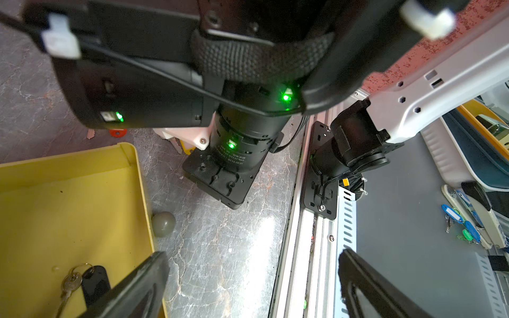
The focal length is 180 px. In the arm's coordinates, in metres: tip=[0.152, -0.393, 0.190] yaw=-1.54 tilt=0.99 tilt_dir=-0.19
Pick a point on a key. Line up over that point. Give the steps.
Key: at (71, 283)
Going straight down, the gripper lands at: (212, 258)
Gap right in the image ≈ -0.150 m
Gap up in the image ≈ -0.021 m
Image right, in the arm's axes = (cos(yaw), sin(yaw)) = (cos(-1.54), sin(-1.54)) = (0.031, -1.000)
Image up, in the arm's axes = (-sin(yaw), cos(yaw)) = (1.000, 0.031)
Move = gap right × image right + gap up × image up = -0.150 × (0.031, -1.000) + (-0.021) × (1.000, 0.031) = (-0.026, 0.149) m
Goal = tip + move = (0.152, -0.393) + (-0.026, 0.149) = (0.126, -0.244) m
Distance to move = √((-0.026)² + 0.149²) = 0.151 m
Lined up before the move (within 0.02 m)? 0.151 ≥ 0.02, so no
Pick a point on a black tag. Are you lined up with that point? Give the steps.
Black tag: at (96, 287)
Going straight down, the gripper lands at: (212, 258)
Gap right in the image ≈ -0.124 m
Gap up in the image ≈ -0.026 m
Image right, in the arm's axes = (cos(yaw), sin(yaw)) = (cos(-1.54), sin(-1.54)) = (0.031, -1.000)
Image up, in the arm's axes = (-sin(yaw), cos(yaw)) = (1.000, 0.031)
Move = gap right × image right + gap up × image up = -0.124 × (0.031, -1.000) + (-0.026) × (1.000, 0.031) = (-0.030, 0.123) m
Goal = tip + move = (0.152, -0.393) + (-0.030, 0.123) = (0.122, -0.270) m
Distance to move = √((-0.030)² + 0.123²) = 0.127 m
Lined up (within 0.02 m)? 0.127 ≥ 0.02, so no
